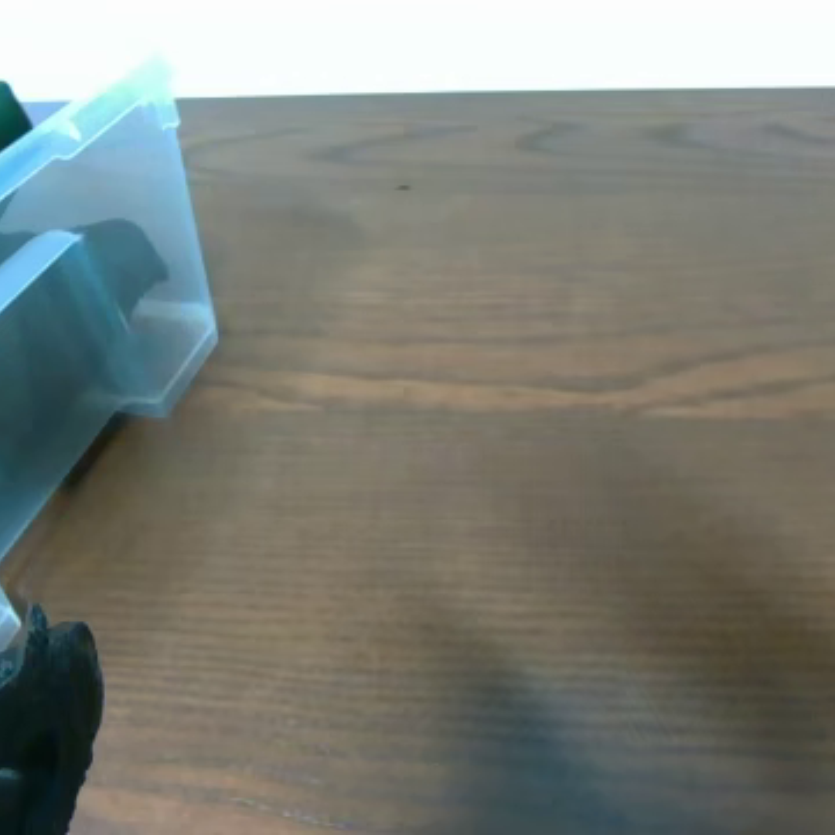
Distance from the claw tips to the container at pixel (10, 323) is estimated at 22.7cm.
